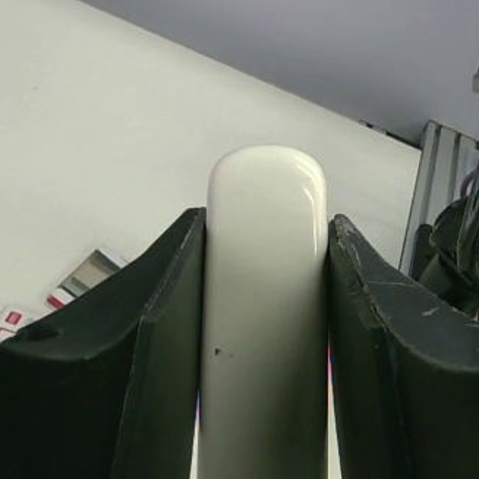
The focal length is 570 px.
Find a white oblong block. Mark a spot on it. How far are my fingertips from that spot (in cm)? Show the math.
Where the fingertips would meet: at (264, 228), depth ≈ 14.9 cm
White oblong block: at (264, 355), depth ≈ 11.8 cm
Ahead = object depth − fingertip depth = 11.8 − 14.9 = -3.1 cm
Right of the fingertips ≈ 0.0 cm
Down from the fingertips ≈ 2.2 cm
Straight-line distance = √(ahead² + right² + down²) = √((-3.1)² + 0.0² + 2.2²) = 3.8 cm
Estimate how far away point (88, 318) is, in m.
0.081
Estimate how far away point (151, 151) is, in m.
0.638
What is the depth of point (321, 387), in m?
0.117
